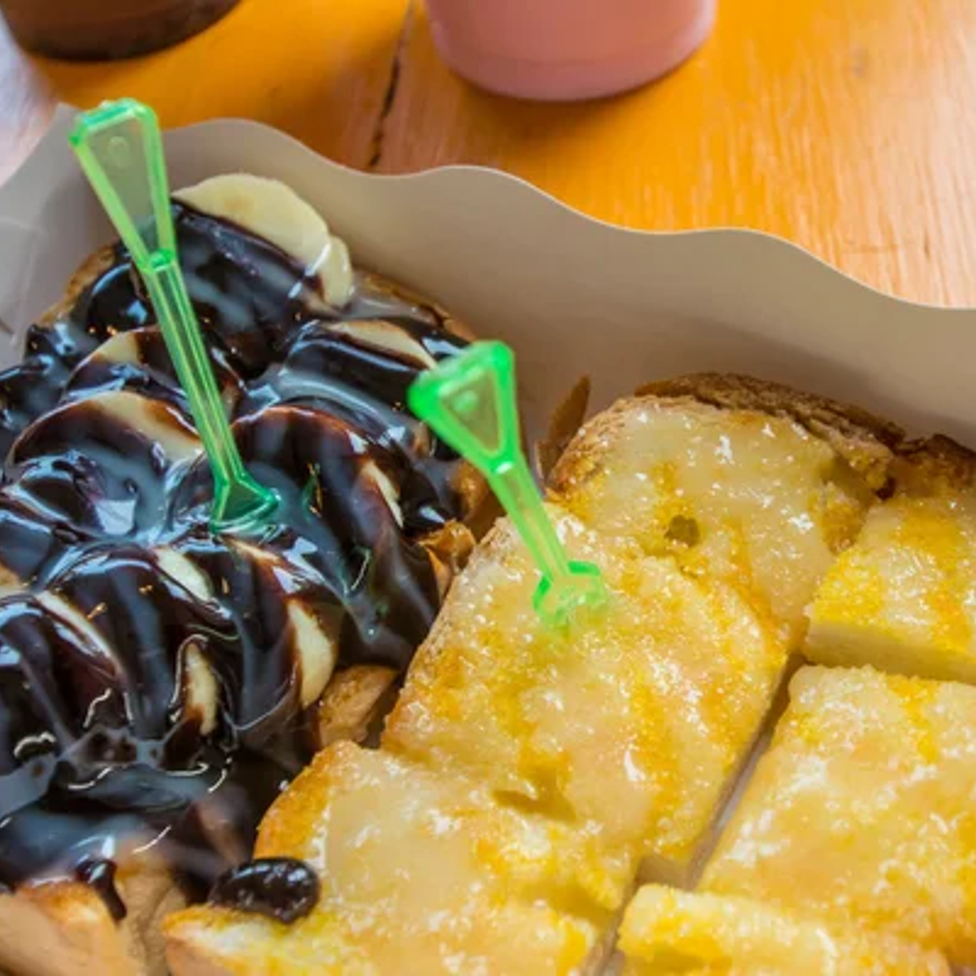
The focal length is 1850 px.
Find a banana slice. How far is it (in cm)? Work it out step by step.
Position in the image: (279, 225)
Opposite edges: (208, 179), (352, 274)
Size in pixels = √((352 − 208)² + (274 − 179)²) = 173 px
Physical size ≈ 2.9 cm
Depth = focal length × physical size ÷ size in pixels = 1850 × 2.9 ÷ 173 = 31.0 cm
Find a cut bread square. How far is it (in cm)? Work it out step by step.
Position in the image: (594, 696)
Opposite edges: (418, 657), (760, 730)
Size in pixels = √((760 − 418)² + (730 − 657)²) = 350 px
Physical size ≈ 5.0 cm
Depth = focal length × physical size ÷ size in pixels = 1850 × 5.0 ÷ 350 = 26.4 cm
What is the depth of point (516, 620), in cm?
27.1
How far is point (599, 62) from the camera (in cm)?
36.3
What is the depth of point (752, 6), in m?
0.39
